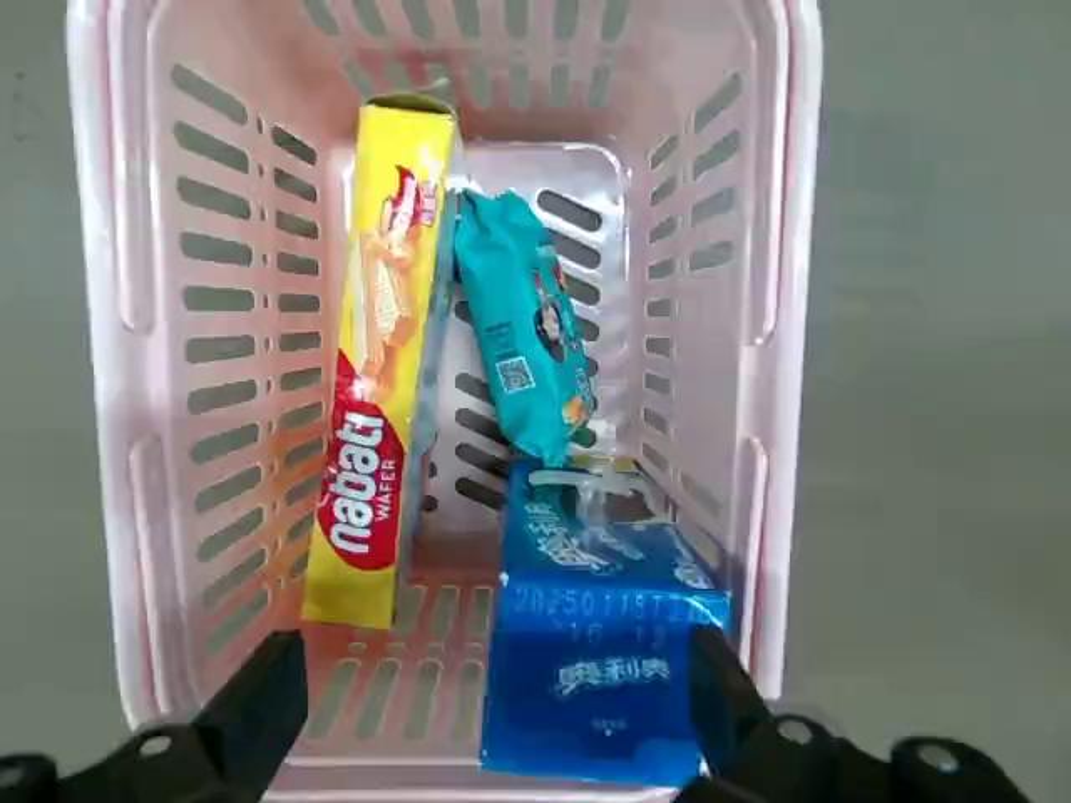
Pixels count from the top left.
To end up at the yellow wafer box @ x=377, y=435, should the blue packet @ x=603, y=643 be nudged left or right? left
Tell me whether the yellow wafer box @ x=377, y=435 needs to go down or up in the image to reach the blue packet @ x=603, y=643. down
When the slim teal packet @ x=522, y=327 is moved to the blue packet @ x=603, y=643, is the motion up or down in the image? down
